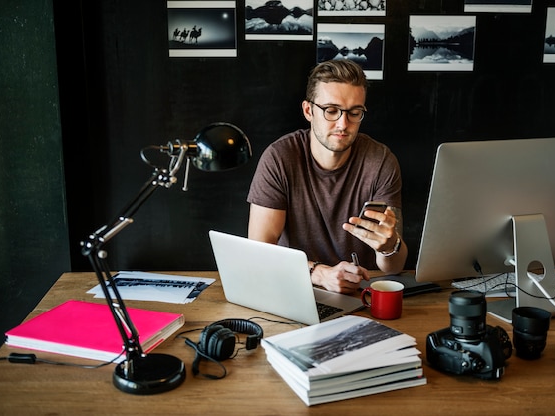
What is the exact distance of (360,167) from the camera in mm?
2304

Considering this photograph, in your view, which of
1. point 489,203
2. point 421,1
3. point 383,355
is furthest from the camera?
point 421,1

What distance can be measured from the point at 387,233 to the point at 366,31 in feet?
4.38

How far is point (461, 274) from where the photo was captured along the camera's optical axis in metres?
1.65

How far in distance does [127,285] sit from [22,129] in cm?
113

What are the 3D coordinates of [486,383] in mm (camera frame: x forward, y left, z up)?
(1244, -443, -372)

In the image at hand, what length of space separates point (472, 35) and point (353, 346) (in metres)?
1.96

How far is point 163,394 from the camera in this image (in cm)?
120

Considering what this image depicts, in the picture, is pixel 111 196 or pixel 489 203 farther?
pixel 111 196

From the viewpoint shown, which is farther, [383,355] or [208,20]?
[208,20]

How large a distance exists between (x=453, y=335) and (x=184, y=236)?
180 centimetres

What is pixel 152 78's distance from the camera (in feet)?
8.96

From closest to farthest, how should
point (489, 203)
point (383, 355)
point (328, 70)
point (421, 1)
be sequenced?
point (383, 355)
point (489, 203)
point (328, 70)
point (421, 1)

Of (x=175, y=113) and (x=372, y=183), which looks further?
(x=175, y=113)

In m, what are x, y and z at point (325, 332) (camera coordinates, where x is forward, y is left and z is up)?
(1.36, -0.11, -0.29)

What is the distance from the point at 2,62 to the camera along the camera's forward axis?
8.27 ft

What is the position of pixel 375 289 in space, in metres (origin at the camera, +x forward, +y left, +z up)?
(1.58, -0.26, -0.22)

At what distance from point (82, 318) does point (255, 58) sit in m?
1.58

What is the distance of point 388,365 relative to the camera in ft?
3.97

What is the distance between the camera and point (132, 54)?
107 inches

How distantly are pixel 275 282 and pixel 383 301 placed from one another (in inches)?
11.4

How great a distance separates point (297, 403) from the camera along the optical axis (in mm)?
1165

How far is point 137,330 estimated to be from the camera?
57.0 inches
